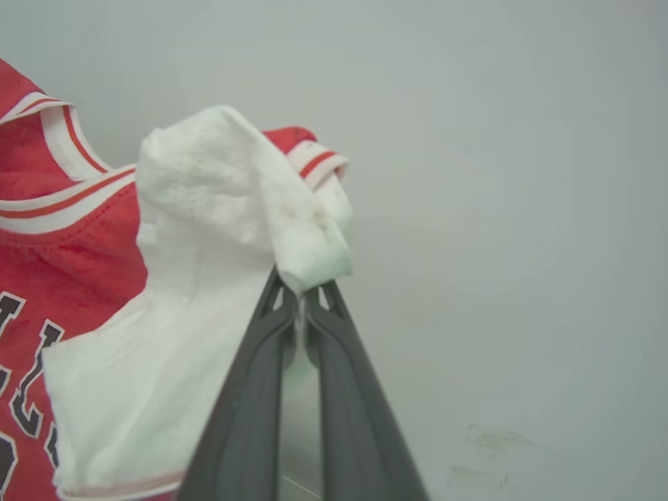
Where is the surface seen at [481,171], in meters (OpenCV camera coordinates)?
(0.143, -0.077, 0.343)

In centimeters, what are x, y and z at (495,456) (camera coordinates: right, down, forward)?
(24.0, 30.7, 52.3)

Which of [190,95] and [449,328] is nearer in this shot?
[190,95]

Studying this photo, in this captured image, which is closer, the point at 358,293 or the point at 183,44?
the point at 183,44

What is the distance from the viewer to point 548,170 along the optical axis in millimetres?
326

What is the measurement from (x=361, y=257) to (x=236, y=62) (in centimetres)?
25.4

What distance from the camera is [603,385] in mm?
429

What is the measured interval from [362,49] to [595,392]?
0.480 meters

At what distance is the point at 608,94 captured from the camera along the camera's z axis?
0.862 feet

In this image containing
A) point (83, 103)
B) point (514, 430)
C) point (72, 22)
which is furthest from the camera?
point (514, 430)

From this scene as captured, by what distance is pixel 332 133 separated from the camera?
1.155ft

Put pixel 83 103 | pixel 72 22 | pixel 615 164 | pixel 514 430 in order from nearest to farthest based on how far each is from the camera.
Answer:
pixel 615 164 < pixel 72 22 < pixel 83 103 < pixel 514 430

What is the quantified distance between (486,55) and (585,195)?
0.163 metres

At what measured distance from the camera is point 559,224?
0.352 metres

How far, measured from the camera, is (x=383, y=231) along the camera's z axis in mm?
392

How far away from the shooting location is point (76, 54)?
1.184ft

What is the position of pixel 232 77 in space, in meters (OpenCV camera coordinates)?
(-0.107, -0.183, 0.344)

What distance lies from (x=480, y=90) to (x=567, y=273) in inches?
8.36

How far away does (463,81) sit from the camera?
1.003ft

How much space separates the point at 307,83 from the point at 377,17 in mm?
85

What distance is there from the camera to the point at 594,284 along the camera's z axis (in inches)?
14.72

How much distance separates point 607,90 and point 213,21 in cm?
34.7

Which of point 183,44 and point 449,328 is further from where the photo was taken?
point 449,328
